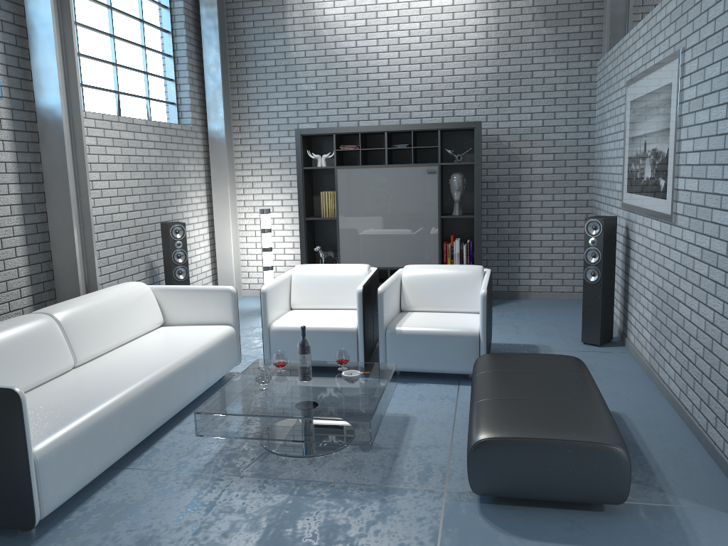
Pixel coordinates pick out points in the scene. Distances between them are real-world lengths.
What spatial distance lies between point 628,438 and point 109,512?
2.64 metres

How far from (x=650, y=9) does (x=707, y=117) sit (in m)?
3.77

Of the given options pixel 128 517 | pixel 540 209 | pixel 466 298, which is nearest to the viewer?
pixel 128 517

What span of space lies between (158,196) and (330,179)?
185 centimetres

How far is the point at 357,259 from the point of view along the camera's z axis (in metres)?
6.74

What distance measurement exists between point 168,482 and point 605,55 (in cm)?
542

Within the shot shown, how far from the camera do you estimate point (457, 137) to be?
669 centimetres

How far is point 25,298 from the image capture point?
4.43 meters

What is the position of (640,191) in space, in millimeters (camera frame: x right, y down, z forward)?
(2016, -593, 4589)

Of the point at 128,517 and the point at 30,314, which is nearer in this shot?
the point at 128,517

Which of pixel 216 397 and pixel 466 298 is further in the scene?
pixel 466 298

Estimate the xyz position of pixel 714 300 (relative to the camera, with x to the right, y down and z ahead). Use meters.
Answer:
(1.75, 0.14, 3.14)

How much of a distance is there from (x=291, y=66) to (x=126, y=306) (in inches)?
153

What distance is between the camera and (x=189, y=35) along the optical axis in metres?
6.87

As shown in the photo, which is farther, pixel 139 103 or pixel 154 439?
pixel 139 103

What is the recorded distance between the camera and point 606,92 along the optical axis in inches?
236

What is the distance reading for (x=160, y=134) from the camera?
20.5ft

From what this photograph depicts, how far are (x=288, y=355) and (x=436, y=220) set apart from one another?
259cm

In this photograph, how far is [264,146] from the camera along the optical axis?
734cm

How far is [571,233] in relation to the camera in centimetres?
685

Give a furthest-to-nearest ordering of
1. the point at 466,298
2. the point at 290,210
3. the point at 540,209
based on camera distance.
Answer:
the point at 290,210, the point at 540,209, the point at 466,298

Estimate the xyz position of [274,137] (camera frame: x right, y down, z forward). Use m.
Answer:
(-1.03, -1.57, 7.29)

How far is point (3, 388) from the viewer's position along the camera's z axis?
2486 millimetres
